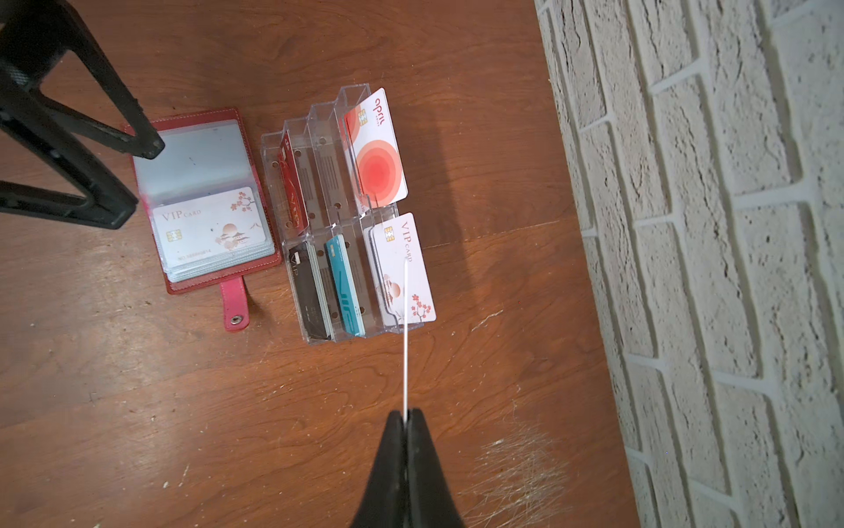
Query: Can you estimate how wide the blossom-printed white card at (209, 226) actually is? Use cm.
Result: 5.5
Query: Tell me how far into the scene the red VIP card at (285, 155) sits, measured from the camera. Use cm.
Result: 29.7
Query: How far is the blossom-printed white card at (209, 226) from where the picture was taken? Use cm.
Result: 28.6
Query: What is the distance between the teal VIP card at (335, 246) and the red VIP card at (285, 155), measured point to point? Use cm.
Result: 10.5
